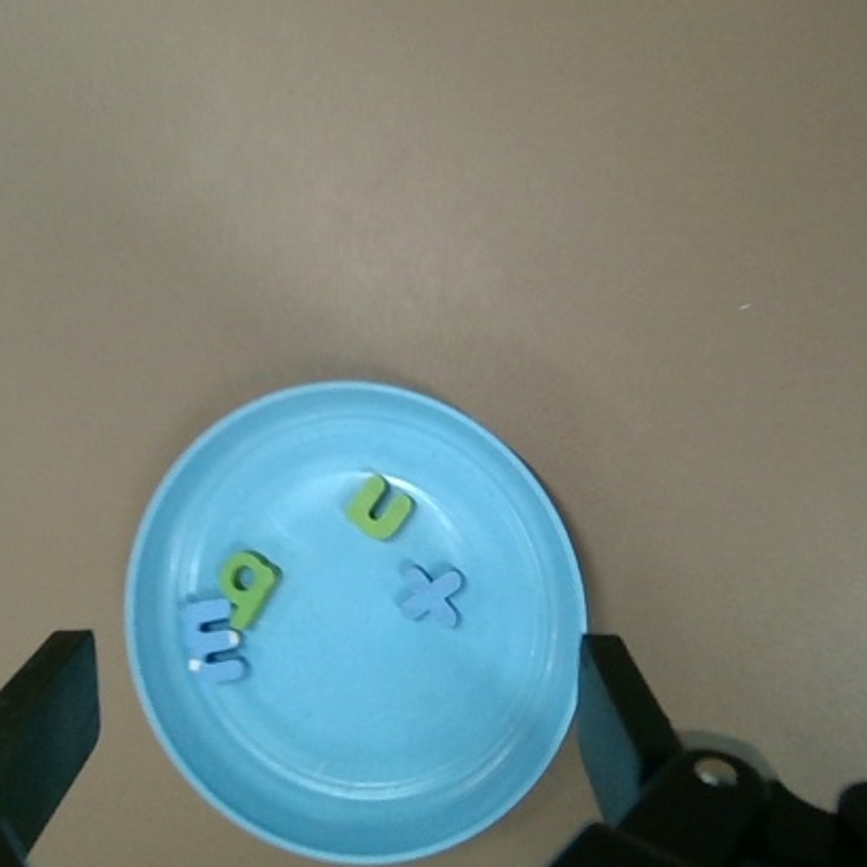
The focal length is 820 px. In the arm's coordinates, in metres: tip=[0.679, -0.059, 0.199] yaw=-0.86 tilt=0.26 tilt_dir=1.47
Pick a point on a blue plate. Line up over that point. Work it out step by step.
Blue plate: pixel (397, 709)
Where the gripper would land: (448, 556)
Error right in the image ~ -0.023 m
Error up in the image ~ -0.066 m
Image right, in the arm's axes = (cos(yaw), sin(yaw)) = (cos(-0.86), sin(-0.86)) = (0.652, -0.758)
Image up, in the arm's axes = (-sin(yaw), cos(yaw)) = (0.758, 0.652)
Move = error right * image right + error up * image up = -0.023 * (0.652, -0.758) + (-0.066) * (0.758, 0.652) = (-0.065, -0.026) m
Target = tip + move = (0.679, -0.059) + (-0.065, -0.026) = (0.614, -0.085) m
Distance to move = sqrt((-0.065)**2 + (-0.026)**2) = 0.070 m
Lined up before moving (within 0.02 m)? 0.070 >= 0.02, so no
